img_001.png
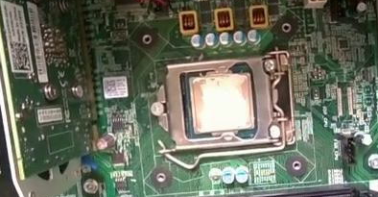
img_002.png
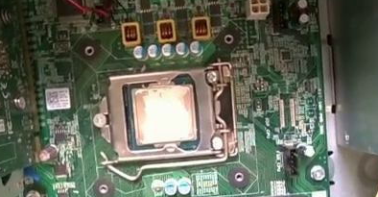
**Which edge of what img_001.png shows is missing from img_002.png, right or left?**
Left

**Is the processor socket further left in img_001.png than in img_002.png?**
No

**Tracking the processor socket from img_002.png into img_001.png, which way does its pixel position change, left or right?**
Right

